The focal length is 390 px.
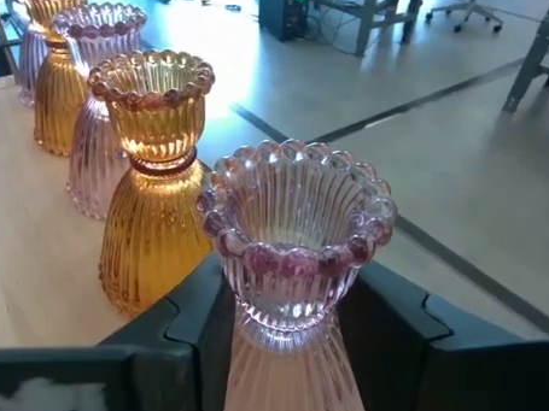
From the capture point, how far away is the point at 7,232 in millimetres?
184

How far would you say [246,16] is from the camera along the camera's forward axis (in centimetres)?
372.0

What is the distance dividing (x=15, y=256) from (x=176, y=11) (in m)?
4.227

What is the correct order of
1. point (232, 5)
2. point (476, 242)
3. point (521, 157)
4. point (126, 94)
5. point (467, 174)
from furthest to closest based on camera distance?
1. point (232, 5)
2. point (521, 157)
3. point (467, 174)
4. point (476, 242)
5. point (126, 94)

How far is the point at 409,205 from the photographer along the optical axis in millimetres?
1749

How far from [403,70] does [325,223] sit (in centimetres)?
310.0

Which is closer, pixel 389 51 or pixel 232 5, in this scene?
pixel 389 51

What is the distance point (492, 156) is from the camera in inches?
82.24

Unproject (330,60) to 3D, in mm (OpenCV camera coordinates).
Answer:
(416, -1097, 2969)

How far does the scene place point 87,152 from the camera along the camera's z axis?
0.618 feet

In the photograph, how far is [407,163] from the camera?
199.4cm

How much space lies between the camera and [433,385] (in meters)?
0.060

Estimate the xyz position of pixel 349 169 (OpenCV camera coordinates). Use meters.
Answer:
(0.016, -0.008, 0.083)

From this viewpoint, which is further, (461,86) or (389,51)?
(389,51)

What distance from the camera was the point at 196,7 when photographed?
3900 mm

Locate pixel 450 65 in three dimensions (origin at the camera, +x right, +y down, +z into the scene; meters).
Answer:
(1.323, -1.056, 2.989)

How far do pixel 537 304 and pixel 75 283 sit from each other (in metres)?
1.604

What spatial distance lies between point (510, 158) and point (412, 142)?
49.8 cm

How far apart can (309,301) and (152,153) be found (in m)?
0.075

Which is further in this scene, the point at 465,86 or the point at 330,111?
the point at 465,86

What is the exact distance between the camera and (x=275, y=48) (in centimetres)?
313.1

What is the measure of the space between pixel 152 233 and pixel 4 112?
0.684ft

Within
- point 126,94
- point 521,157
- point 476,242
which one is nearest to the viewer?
point 126,94
